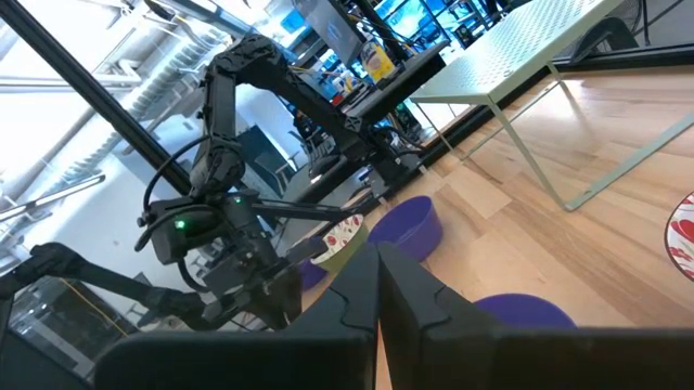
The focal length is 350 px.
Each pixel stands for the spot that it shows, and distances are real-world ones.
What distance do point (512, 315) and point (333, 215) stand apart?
544 mm

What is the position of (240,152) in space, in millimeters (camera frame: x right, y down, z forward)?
(-147, -66, 498)

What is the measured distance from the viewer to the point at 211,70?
54.7cm

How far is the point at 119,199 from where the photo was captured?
3.969 metres

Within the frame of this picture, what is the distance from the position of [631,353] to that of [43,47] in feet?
3.005

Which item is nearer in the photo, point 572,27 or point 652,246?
point 652,246

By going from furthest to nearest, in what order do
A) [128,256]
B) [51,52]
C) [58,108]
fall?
[128,256] → [58,108] → [51,52]

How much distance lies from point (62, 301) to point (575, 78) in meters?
4.529

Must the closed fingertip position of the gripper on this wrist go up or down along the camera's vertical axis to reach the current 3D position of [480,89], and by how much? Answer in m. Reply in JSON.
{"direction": "up", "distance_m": 0.128}

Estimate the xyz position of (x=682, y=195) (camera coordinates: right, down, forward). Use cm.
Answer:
(28.0, -0.3, 28.9)

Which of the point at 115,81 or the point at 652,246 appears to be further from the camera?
the point at 115,81

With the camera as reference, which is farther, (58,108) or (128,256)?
(128,256)

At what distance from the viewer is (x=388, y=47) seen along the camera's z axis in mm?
1490

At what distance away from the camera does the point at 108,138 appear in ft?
12.514

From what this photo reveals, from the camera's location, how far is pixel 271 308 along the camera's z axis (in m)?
0.444

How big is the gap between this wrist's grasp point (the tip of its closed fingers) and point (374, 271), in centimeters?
2.6

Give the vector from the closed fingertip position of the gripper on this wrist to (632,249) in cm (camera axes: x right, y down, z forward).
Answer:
(22.3, 2.3, 17.3)

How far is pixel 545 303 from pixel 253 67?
547 mm

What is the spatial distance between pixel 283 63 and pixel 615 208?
533 mm

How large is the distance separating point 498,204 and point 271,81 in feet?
1.427

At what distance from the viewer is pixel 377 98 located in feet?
3.318

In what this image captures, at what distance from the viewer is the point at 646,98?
42.1 centimetres

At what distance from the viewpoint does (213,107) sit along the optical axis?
0.519 m

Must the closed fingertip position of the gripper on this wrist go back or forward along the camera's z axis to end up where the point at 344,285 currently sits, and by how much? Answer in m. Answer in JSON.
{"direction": "back", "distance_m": 0.034}

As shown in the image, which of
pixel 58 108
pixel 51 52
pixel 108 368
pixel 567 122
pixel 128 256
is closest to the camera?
pixel 108 368

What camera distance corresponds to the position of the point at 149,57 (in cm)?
386.8

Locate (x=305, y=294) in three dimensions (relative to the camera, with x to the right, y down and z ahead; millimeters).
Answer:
(-74, 181, 671)
